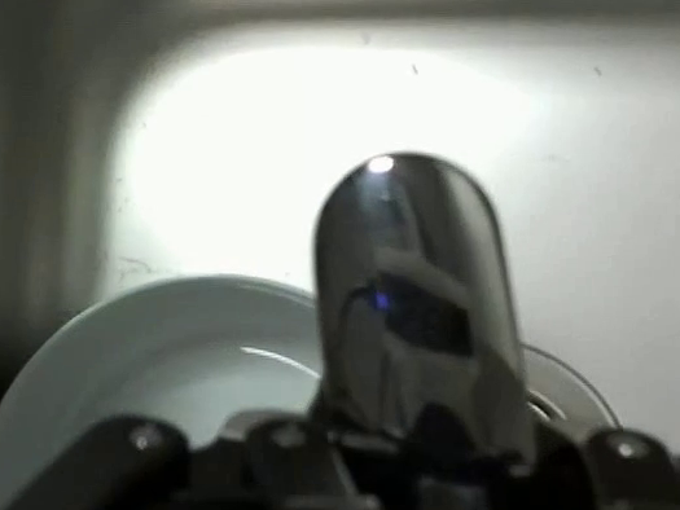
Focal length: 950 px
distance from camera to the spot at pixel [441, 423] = 14 centimeters.
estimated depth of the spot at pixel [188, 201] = 42 centimeters.
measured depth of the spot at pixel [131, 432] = 12 centimeters.
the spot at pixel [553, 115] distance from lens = 43 centimeters.
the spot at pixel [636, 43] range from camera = 43 centimeters.
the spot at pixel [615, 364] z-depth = 42 centimeters.
